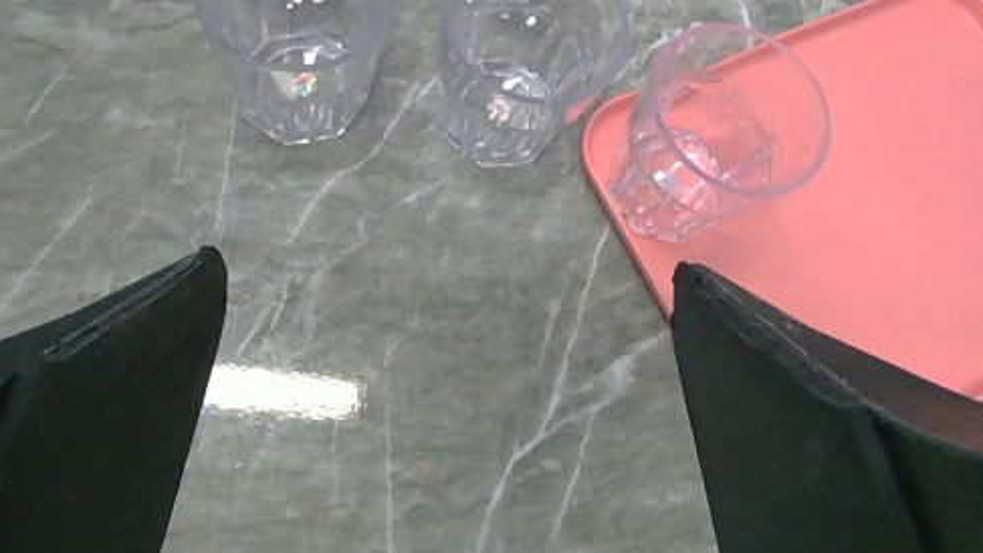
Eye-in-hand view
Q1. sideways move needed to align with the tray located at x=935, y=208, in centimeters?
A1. right by 26.3 centimeters

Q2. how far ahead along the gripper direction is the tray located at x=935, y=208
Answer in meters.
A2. 0.194 meters

